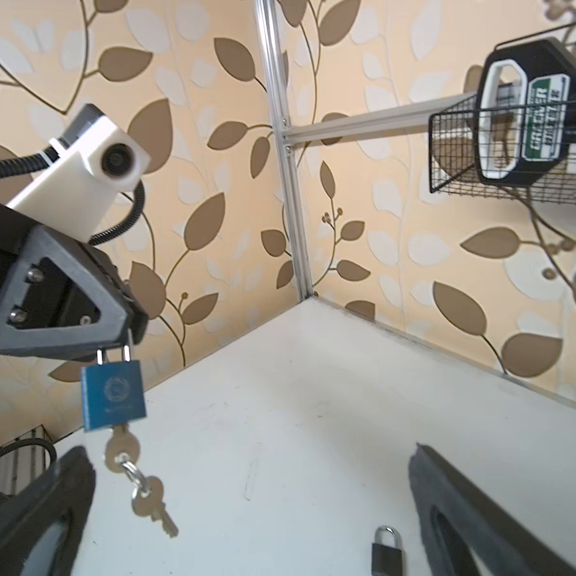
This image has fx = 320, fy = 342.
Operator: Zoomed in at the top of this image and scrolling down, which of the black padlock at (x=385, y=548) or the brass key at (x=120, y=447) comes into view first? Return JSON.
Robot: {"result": "the brass key"}
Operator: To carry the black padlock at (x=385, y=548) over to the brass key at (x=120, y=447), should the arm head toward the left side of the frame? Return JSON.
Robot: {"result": "yes"}
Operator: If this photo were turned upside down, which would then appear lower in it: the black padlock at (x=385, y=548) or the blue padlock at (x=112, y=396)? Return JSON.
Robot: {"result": "the blue padlock"}
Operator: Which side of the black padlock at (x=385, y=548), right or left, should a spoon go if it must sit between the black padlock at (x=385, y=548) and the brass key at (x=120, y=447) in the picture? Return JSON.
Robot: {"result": "left"}
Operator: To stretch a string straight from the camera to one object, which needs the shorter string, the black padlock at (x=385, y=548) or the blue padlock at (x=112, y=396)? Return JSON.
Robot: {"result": "the blue padlock"}
